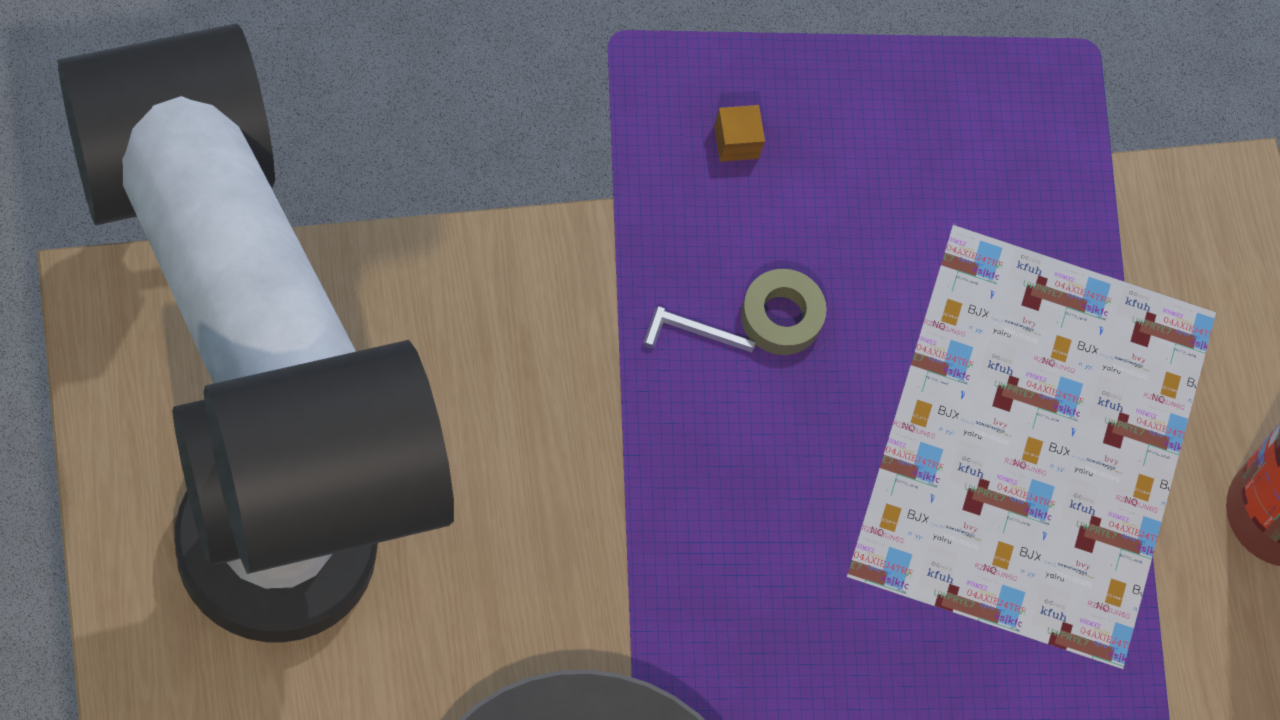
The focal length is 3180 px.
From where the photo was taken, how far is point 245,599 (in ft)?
7.24

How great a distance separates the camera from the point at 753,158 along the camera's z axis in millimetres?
2414

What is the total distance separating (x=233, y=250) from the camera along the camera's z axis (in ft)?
6.14

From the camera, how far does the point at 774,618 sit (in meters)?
2.28

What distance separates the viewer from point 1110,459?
7.730ft

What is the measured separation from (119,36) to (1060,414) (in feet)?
3.79

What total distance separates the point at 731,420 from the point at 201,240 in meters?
0.56

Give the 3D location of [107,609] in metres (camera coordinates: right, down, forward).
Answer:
(-0.373, 0.175, 2.229)

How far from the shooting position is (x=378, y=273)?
2.35 m

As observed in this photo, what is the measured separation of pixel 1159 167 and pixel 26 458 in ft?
3.62

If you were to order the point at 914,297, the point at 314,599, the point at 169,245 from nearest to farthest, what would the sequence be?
the point at 169,245 < the point at 314,599 < the point at 914,297

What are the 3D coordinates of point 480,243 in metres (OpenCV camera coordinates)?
(-0.119, -0.087, 2.365)

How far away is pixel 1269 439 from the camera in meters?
2.27

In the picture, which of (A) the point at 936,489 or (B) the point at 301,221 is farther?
(B) the point at 301,221

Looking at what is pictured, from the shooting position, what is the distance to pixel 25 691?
9.340 feet

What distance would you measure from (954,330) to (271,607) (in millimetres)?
556

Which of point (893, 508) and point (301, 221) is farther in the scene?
point (301, 221)

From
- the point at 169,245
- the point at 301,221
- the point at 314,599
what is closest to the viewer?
the point at 169,245

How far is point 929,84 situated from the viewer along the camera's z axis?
245.7cm

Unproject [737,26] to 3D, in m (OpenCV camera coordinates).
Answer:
(0.098, -0.334, 3.180)

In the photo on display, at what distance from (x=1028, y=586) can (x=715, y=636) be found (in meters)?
0.23

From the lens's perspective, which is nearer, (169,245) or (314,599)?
(169,245)

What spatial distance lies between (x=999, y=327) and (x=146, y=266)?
2.085 feet
